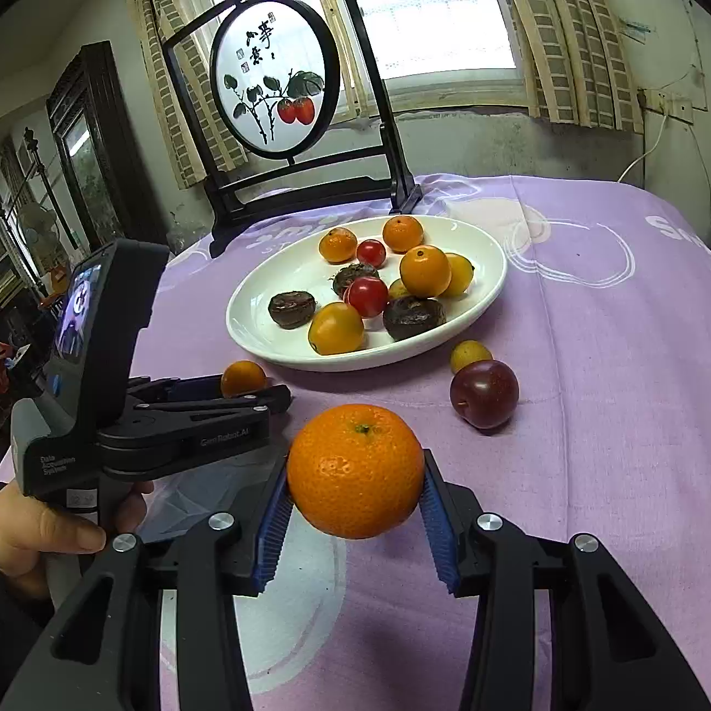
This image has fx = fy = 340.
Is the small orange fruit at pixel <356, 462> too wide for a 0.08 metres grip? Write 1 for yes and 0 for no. 0
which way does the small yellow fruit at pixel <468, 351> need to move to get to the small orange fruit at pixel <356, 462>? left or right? Left.
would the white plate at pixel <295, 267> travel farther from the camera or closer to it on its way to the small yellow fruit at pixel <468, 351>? Closer.
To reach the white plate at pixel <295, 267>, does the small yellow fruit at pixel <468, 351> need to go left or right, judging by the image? Left.
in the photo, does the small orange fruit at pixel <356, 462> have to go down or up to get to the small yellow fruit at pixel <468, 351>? Up.
